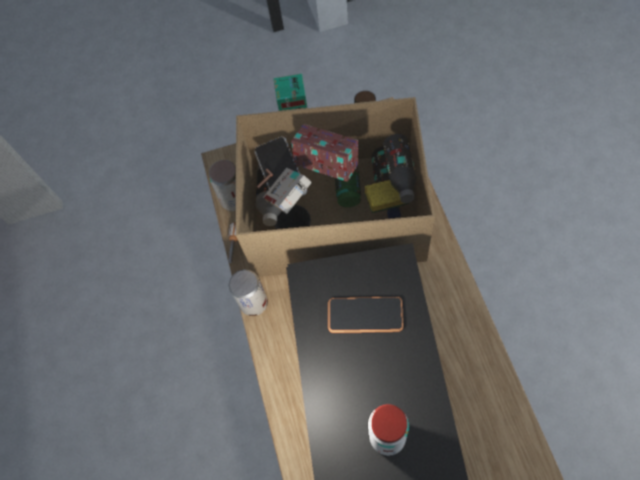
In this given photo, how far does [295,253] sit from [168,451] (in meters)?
1.230

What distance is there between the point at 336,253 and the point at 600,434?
1.349 meters

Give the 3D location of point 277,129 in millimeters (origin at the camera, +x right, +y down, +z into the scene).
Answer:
(-98, -255, 1428)

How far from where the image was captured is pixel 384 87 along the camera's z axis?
111.45 inches

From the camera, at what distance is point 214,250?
2540mm

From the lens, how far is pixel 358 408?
1.128 m

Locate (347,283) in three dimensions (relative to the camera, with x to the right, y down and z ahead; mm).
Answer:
(55, 87, 1236)

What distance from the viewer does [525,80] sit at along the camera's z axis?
2781 millimetres

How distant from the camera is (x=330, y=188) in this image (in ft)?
5.012

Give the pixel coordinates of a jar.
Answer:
(224, 183)

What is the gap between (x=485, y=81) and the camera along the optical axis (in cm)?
279.7

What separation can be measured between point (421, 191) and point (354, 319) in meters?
0.355

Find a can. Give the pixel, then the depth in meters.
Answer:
(248, 292), 1.296 meters

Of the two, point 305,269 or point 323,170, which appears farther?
point 323,170

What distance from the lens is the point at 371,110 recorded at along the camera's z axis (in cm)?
138.6

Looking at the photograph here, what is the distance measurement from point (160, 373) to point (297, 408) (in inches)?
46.39

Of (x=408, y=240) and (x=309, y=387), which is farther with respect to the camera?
(x=408, y=240)

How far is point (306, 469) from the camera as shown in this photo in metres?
1.249

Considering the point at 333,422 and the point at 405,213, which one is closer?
the point at 333,422
